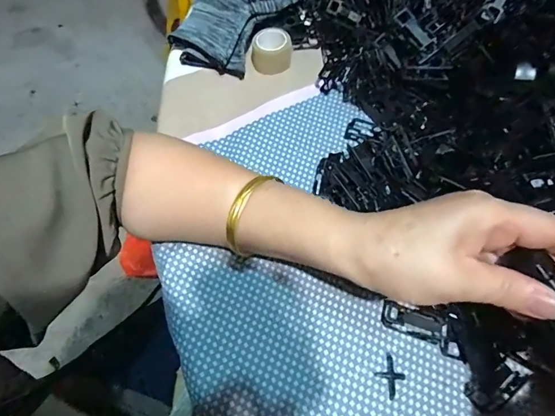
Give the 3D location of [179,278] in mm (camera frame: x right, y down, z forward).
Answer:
(-74, 53, 293)

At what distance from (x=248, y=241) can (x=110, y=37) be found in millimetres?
1536

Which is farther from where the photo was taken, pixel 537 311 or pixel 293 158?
pixel 293 158

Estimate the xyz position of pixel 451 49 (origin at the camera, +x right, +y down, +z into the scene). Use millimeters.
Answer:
(142, -130, 336)

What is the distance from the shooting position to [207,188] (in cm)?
26.6

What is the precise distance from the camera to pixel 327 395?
0.265 meters

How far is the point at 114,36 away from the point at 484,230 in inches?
63.63

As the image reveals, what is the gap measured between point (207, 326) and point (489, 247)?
0.183 metres

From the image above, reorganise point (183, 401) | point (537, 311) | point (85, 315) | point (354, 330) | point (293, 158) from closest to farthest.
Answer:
point (537, 311)
point (354, 330)
point (293, 158)
point (183, 401)
point (85, 315)

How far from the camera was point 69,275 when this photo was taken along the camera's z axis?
0.756 ft

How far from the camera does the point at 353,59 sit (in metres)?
0.378

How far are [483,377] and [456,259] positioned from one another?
0.422 ft

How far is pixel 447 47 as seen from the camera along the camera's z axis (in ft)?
1.103

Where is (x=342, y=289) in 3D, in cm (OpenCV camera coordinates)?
(4.8, 6.1, 29.9)

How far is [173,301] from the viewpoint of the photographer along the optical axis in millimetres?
286

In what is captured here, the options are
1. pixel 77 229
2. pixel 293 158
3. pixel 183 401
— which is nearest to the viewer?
pixel 77 229

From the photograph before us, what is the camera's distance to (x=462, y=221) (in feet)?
0.669

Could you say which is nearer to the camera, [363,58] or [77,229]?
[77,229]

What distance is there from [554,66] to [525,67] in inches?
0.75

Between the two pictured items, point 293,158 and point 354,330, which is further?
point 293,158

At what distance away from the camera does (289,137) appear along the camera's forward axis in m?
0.359

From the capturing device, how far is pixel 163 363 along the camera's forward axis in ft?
1.560

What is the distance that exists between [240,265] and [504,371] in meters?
0.195
